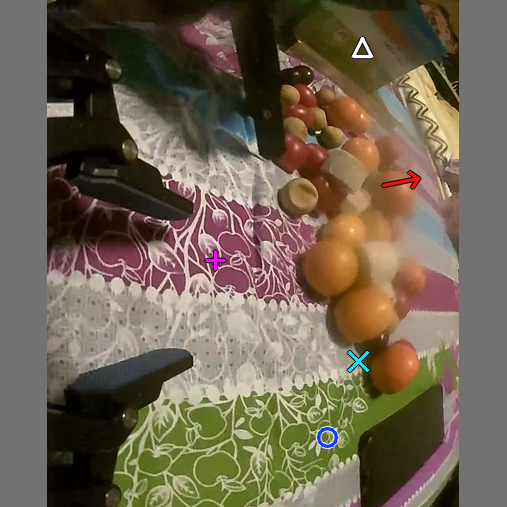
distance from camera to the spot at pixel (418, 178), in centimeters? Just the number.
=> 48.2
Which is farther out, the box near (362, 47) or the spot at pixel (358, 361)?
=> box near (362, 47)
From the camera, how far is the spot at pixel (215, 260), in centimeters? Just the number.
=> 14.8
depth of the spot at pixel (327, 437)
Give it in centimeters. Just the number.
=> 14.6
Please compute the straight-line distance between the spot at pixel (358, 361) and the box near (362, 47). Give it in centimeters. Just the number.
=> 38.0
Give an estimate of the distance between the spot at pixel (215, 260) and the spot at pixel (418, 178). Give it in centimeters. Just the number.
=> 50.4
